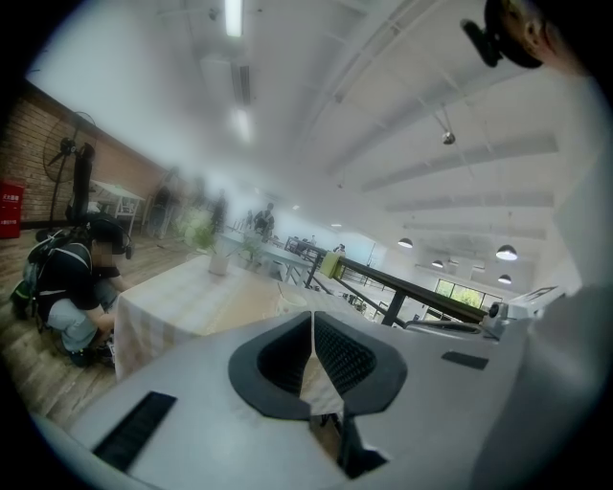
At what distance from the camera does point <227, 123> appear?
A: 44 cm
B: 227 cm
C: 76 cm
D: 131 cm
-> B
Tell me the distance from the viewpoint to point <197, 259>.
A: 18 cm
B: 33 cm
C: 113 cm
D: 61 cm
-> D
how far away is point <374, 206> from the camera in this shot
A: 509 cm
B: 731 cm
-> A
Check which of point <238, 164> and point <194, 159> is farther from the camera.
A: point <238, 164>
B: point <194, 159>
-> A
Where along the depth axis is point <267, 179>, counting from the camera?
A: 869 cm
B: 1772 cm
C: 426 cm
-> C
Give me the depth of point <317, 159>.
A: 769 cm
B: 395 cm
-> B
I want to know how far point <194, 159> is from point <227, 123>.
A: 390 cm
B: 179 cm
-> B
